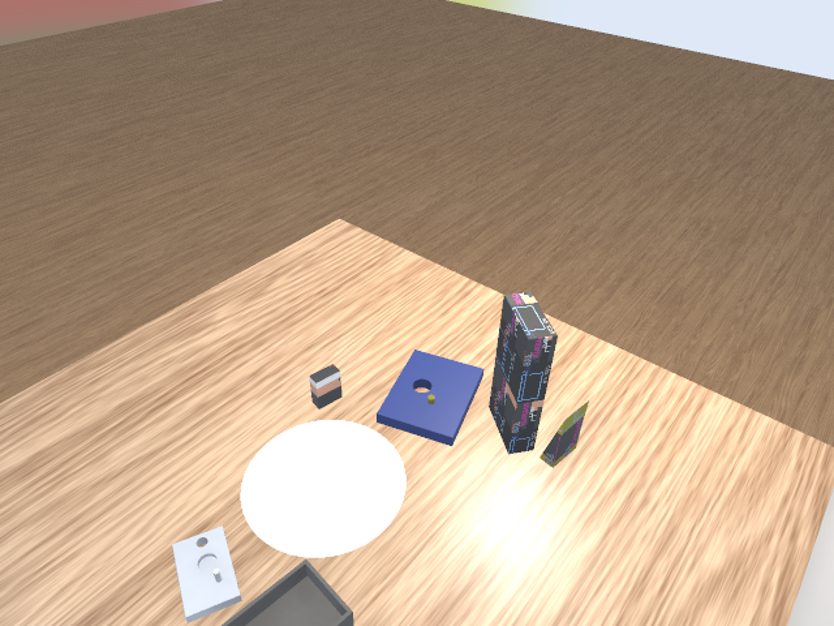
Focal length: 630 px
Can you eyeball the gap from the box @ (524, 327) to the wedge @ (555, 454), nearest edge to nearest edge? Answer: 0.5 inches
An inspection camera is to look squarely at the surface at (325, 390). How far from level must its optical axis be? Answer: 0°
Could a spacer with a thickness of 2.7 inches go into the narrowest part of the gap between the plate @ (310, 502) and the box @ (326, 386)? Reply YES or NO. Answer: NO
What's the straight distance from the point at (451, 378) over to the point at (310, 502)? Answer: 10.6 inches
